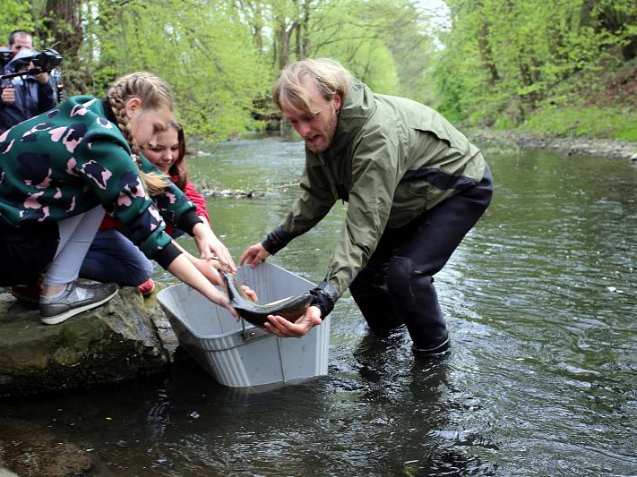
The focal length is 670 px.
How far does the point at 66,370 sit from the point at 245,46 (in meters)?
19.4

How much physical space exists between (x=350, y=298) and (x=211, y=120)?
1035 cm

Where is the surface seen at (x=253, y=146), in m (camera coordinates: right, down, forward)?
(-1.92, -2.74, 20.00)

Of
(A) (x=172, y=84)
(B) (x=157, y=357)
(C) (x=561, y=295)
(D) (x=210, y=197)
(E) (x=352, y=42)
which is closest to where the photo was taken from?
(B) (x=157, y=357)

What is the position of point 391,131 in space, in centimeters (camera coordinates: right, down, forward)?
(32, -47, 295)

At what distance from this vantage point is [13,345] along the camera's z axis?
117 inches

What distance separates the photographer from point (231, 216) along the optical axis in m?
8.04

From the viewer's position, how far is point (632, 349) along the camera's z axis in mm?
3441

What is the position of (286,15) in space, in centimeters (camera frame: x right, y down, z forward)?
(-131, -910, 2742)

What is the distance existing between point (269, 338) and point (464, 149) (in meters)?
1.34

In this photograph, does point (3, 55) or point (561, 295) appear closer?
point (561, 295)

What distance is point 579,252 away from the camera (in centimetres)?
557

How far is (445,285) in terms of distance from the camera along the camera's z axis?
15.7ft

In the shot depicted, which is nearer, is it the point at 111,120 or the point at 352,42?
the point at 111,120

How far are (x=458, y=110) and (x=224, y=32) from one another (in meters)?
15.7

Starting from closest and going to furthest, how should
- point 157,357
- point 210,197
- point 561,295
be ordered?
point 157,357, point 561,295, point 210,197

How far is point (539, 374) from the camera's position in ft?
10.5

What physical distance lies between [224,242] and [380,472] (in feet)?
14.4

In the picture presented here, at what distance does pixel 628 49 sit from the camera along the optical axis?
18.8 meters

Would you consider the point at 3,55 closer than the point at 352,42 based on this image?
Yes

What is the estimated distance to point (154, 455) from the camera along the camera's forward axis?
2.52 metres

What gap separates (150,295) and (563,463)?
8.49ft

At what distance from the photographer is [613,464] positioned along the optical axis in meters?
2.37
